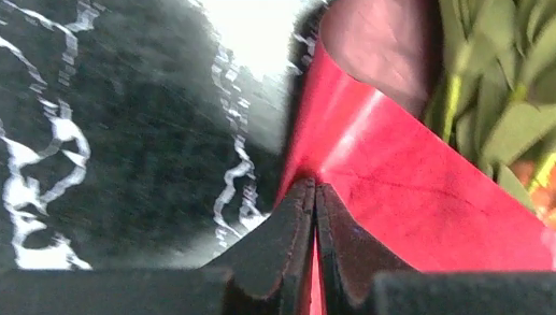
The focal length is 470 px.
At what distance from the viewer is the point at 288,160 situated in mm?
144

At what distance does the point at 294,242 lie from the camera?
96mm

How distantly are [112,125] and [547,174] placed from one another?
0.386ft

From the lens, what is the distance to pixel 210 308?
0.040m

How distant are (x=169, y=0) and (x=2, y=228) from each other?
7.5cm

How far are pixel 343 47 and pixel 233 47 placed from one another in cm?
3.2

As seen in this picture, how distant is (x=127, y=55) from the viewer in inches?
4.82

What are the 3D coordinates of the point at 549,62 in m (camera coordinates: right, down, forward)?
(0.071, -0.025, 0.115)

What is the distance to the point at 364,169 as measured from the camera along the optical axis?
0.140 meters

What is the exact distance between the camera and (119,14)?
11.9 centimetres

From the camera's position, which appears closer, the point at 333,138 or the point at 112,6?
the point at 112,6

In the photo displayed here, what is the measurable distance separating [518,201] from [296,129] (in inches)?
2.64

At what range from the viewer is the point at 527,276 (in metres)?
0.033

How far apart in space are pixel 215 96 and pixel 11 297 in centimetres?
10.1

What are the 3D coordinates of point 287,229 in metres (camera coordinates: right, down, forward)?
(0.002, 0.015, 0.101)

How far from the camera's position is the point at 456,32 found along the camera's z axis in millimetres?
119

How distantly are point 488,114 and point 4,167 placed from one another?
0.129 metres

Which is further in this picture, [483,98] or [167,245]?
[167,245]

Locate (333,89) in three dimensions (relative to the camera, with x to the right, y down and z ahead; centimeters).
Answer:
(1.6, -2.0, 13.2)

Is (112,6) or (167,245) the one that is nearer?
(112,6)

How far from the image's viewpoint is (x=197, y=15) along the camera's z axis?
0.403 feet
